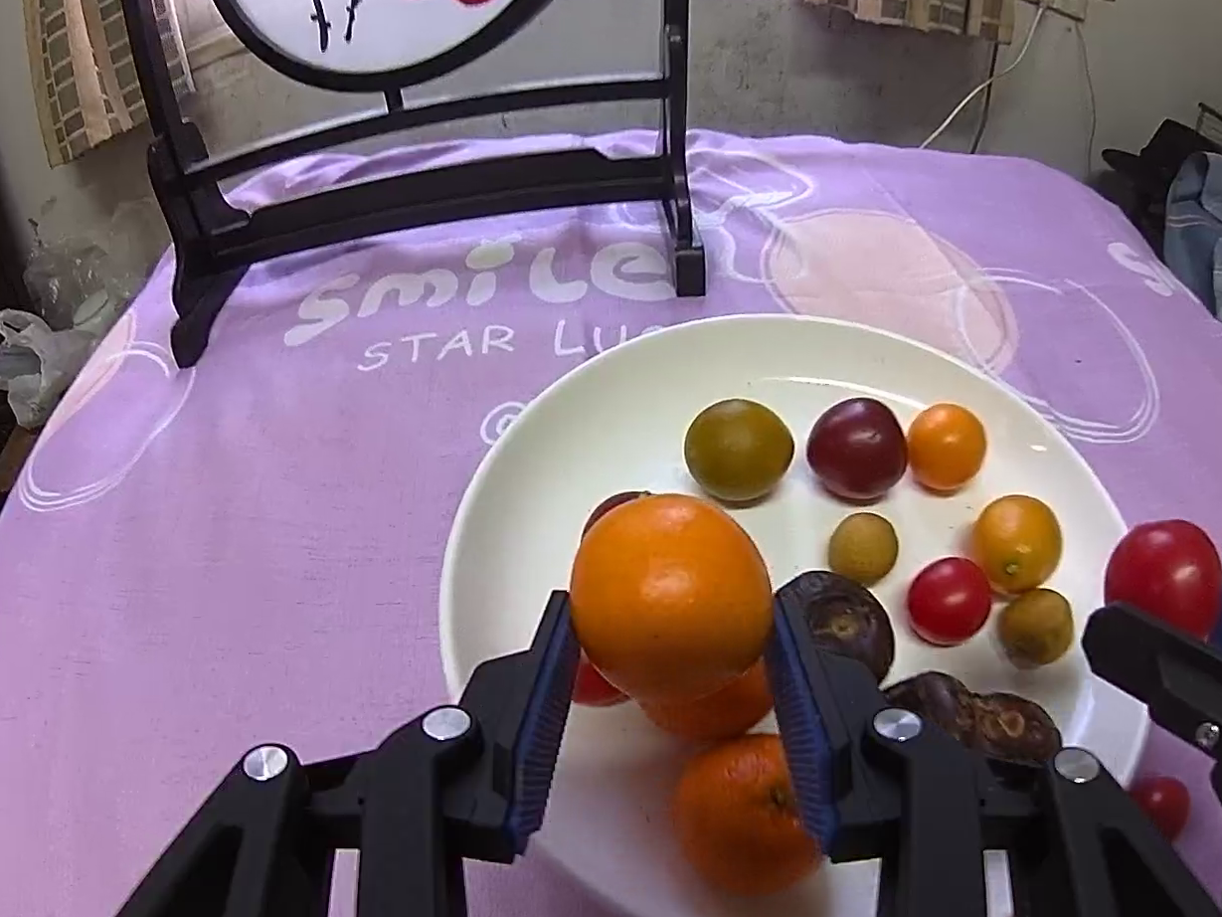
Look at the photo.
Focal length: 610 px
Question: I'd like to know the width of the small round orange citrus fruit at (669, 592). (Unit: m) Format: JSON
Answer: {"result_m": 0.035}

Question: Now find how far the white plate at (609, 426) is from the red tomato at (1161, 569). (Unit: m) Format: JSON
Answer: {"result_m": 0.201}

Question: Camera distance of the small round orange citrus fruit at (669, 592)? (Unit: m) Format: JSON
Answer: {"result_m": 0.097}

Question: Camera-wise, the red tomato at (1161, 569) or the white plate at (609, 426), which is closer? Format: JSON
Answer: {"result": "red tomato"}

